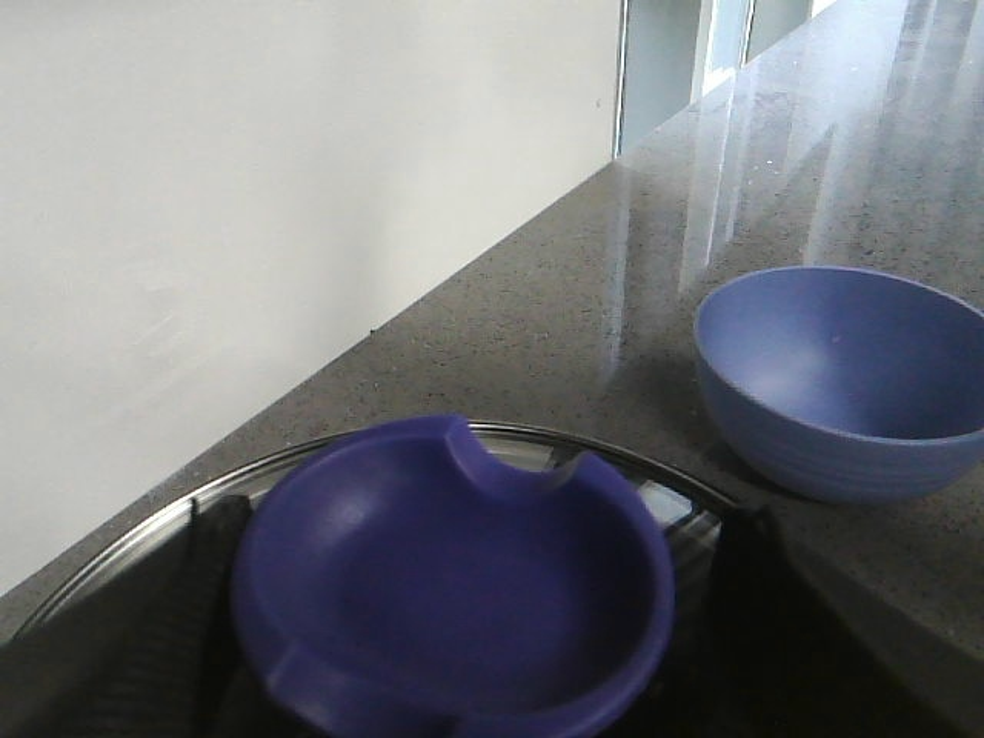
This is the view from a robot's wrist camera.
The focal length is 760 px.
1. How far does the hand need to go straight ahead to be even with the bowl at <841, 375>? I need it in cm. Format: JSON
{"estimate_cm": 30.0}
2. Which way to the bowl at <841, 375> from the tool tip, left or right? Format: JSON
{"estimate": "right"}
